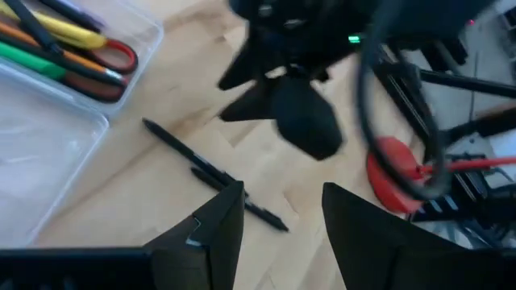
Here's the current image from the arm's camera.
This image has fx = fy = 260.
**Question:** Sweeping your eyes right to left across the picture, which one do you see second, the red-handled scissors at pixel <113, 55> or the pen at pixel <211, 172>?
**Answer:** the red-handled scissors

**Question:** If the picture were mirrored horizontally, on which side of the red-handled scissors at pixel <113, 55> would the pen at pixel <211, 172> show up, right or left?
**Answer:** left

